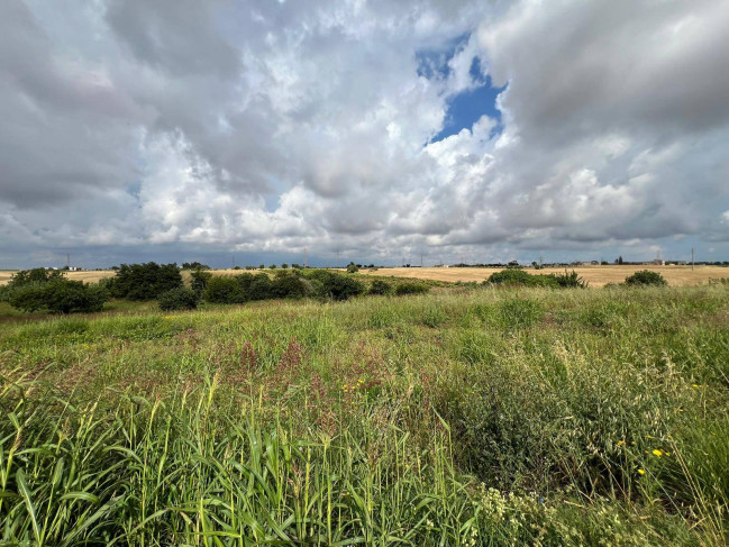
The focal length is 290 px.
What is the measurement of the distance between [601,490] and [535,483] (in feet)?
1.67

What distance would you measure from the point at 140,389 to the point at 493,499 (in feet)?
11.8

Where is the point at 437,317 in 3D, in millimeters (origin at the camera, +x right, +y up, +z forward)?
(2578, -1593, 10158)

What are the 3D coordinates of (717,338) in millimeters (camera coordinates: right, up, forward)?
(6206, -1172, 5082)

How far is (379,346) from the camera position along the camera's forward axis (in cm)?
628

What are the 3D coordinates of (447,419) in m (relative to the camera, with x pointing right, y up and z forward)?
(0.99, -1.75, 3.41)

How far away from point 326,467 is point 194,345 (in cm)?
735

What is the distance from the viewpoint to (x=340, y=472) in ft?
6.00

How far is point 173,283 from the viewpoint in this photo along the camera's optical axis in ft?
127

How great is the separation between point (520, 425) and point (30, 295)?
38050mm

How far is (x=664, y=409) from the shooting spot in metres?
2.79

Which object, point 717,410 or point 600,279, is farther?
point 600,279

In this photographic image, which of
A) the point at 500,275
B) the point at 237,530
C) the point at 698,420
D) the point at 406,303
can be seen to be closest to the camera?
the point at 237,530

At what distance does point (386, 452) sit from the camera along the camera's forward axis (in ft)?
6.83

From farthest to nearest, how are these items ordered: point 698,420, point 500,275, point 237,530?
point 500,275
point 698,420
point 237,530

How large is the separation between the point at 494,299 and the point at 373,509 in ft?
38.4

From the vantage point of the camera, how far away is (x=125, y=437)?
2164 mm

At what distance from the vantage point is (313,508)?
1.72m

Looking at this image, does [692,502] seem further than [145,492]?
Yes

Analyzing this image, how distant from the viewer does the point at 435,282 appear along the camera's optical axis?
183ft

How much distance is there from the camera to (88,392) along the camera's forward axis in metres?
2.84

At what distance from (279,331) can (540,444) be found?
7.36 meters

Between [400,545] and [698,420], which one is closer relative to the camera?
[400,545]
